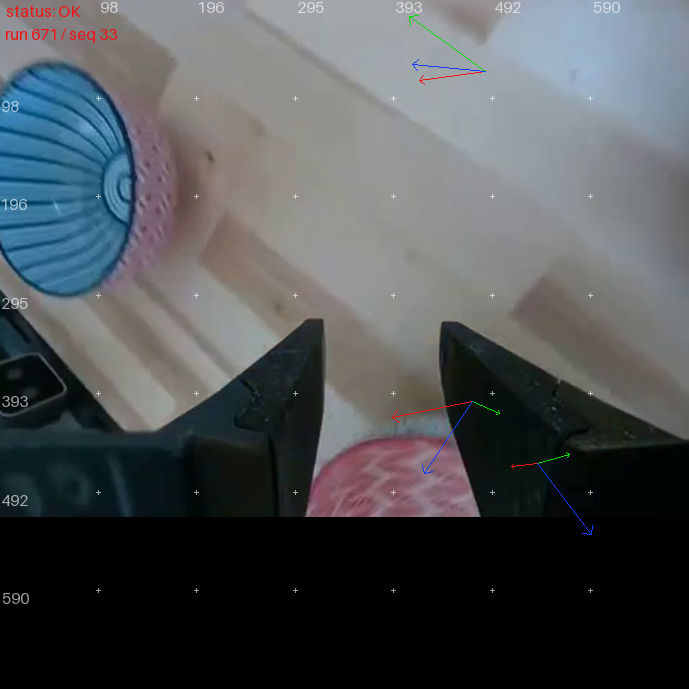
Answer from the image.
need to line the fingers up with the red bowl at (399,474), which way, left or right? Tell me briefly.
The answer is right.

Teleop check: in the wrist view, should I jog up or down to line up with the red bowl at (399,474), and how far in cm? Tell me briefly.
Offset is 8.0 cm down.

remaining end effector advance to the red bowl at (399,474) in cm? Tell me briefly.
Close to 3.8 cm.

